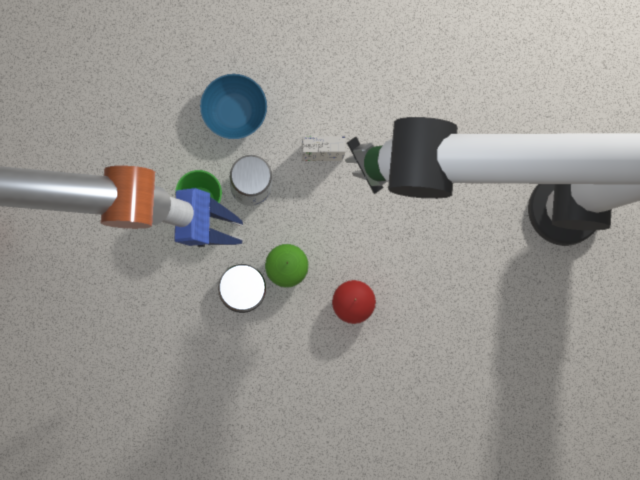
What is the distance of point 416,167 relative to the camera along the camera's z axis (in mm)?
2526

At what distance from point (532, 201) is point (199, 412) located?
0.705 meters

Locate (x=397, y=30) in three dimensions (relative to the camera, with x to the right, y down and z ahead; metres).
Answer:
(0.143, -0.385, 3.011)

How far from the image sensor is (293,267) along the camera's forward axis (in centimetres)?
286.9

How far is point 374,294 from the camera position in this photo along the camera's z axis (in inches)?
114.11

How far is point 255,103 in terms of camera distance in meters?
2.968

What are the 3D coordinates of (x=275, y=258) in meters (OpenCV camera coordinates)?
(-0.078, 0.032, 2.874)

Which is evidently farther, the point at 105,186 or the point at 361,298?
the point at 361,298

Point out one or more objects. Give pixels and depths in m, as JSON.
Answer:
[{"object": "can", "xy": [250, 180], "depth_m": 2.847}]

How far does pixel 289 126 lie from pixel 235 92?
116 millimetres

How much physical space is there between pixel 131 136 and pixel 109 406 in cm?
48.7

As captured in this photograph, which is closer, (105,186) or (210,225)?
(105,186)

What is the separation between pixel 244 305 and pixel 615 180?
2.446 feet

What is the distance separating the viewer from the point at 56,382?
9.487 feet

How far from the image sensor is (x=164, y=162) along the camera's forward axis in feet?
9.700

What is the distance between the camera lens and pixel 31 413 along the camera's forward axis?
9.456 feet

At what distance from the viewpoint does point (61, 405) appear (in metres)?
2.886
